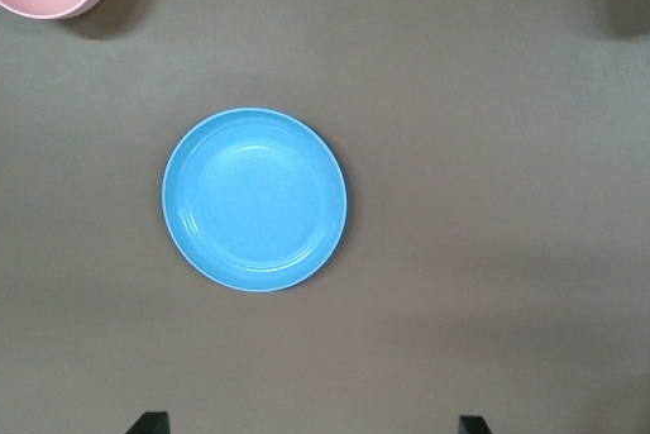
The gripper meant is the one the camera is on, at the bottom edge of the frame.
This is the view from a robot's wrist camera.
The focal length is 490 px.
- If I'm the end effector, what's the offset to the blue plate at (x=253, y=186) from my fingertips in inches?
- 3.7 inches to the left, 3.3 inches up and 15.3 inches forward, gripper frame.
